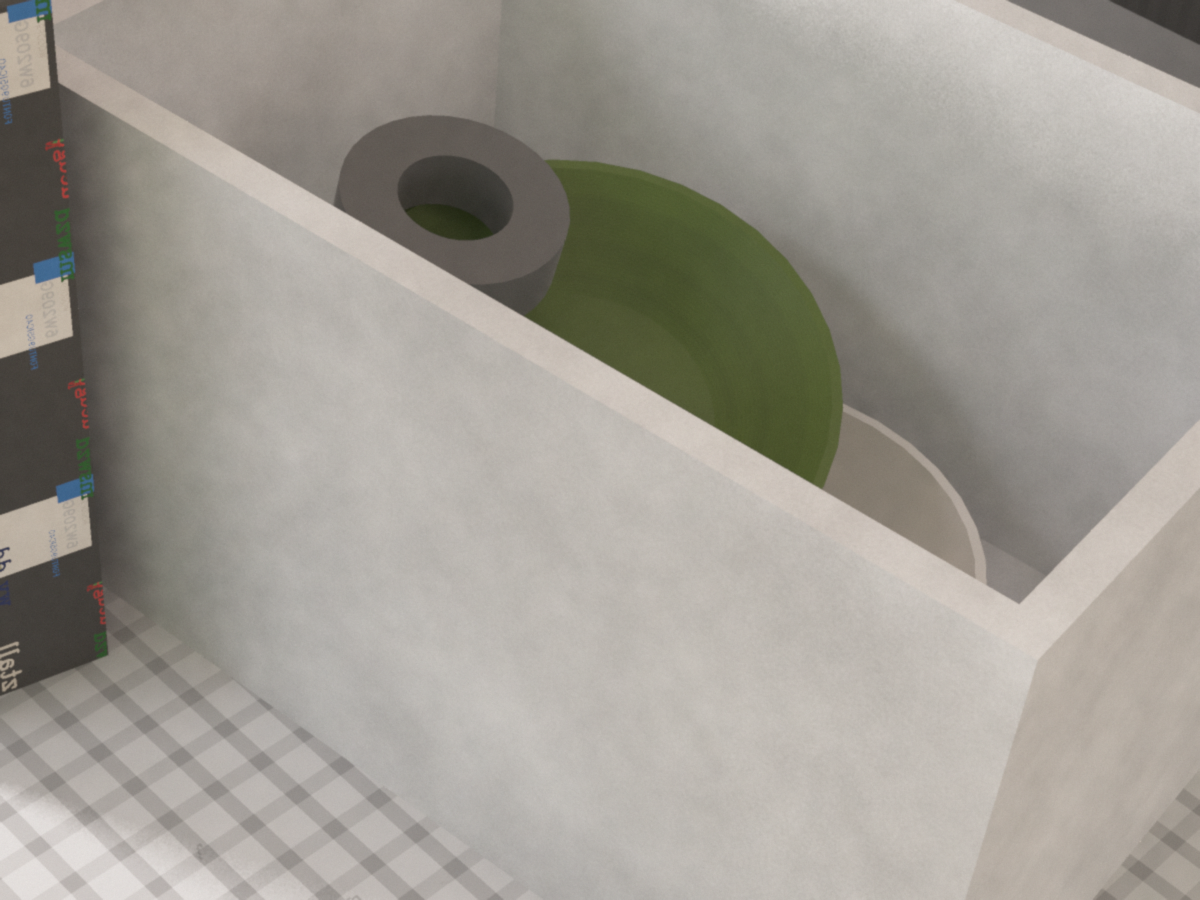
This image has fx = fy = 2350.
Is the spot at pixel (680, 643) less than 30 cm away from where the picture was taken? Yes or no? No
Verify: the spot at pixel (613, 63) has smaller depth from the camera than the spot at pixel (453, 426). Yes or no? No
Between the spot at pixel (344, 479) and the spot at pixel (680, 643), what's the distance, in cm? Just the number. 10.1
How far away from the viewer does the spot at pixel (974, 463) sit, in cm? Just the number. 69.5
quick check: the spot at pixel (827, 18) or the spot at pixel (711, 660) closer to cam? spot at pixel (711, 660)
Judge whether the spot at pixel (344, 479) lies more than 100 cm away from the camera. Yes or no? No
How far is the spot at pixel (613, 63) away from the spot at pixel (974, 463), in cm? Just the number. 16.1
